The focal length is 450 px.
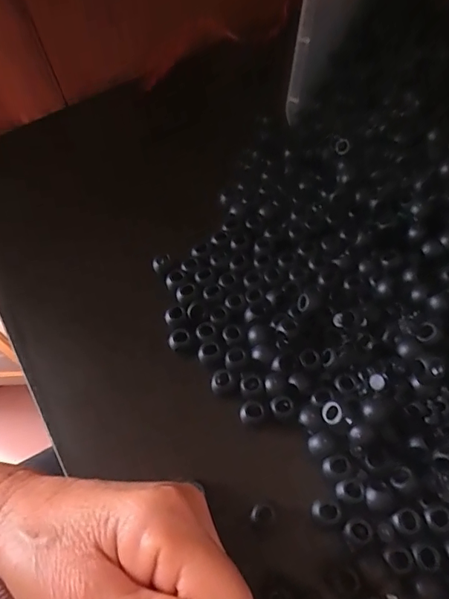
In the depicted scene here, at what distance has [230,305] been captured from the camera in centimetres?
28.7

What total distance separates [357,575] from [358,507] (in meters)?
0.03

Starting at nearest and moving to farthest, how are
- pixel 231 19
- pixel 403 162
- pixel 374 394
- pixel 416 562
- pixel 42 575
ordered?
1. pixel 42 575
2. pixel 416 562
3. pixel 374 394
4. pixel 403 162
5. pixel 231 19

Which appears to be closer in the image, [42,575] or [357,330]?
[42,575]

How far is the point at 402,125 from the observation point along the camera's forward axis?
12.53 inches

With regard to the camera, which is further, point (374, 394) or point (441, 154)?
point (441, 154)

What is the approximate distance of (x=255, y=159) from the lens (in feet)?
1.19

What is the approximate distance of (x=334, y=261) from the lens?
0.30 metres

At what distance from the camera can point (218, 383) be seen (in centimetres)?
26.6

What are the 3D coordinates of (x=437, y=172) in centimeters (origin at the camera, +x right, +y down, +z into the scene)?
(14.1, -8.4, 29.8)

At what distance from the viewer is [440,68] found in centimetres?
33.2

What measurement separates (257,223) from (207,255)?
0.04 meters

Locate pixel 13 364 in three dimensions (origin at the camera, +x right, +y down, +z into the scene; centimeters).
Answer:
(-40.5, 12.5, 86.4)

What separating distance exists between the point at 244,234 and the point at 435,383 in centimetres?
15.3

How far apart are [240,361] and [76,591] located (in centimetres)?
14.1

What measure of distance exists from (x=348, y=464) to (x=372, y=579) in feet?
0.17

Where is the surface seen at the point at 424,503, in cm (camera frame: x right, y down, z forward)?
(10.0, 10.2, 22.4)

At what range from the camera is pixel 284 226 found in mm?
320

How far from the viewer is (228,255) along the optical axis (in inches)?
12.11

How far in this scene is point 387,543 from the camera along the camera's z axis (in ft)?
0.71

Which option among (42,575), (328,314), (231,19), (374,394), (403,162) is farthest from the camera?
(231,19)

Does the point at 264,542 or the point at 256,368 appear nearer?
the point at 264,542

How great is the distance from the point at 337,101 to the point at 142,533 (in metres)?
0.32
